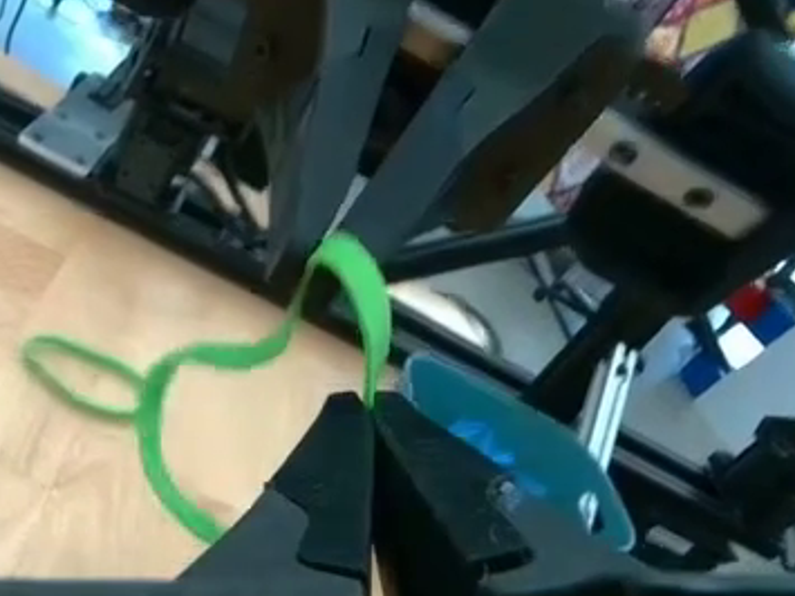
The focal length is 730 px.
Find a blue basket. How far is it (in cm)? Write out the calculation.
Location: (473, 406)
Endpoints: (403, 368), (625, 511)
Span in the image = √((625 - 403)² + (511 - 368)²) = 264 px
Physical span ≈ 16.3 cm
Distance from the camera = focal length × physical span / span in the image = 730 × 16.3 / 264 = 45.1 cm
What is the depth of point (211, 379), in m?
0.426
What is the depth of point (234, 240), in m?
0.531
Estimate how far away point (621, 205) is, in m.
0.180
